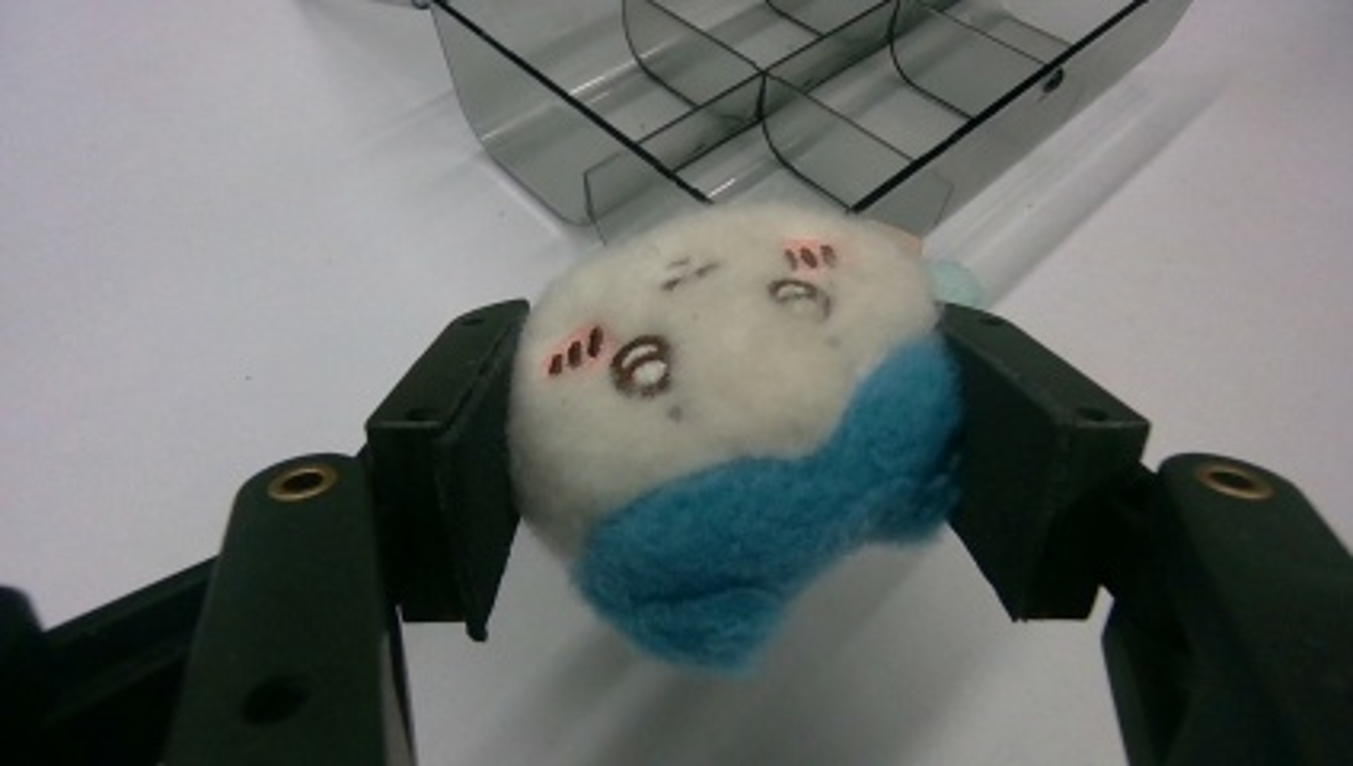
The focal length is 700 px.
Prompt: Measure the width of the small felt toy at <735, 419> from the image.
Response: roughly 2.2 in

Prompt: What's the z-distance of the small felt toy at <735, 419> from the camera?
Response: roughly 2.8 in

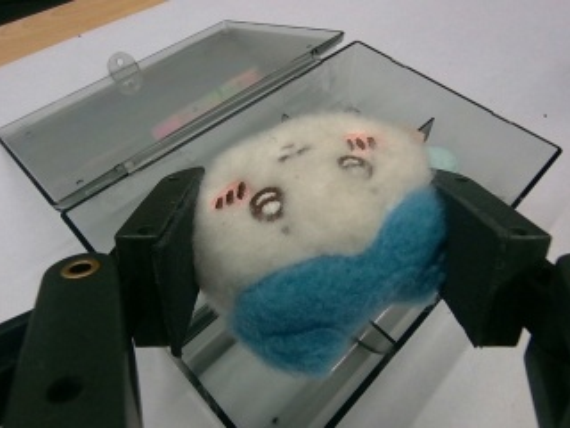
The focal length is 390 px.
Prompt: What's the z-distance of the small felt toy at <319, 227> from the camera?
Response: roughly 2.8 in

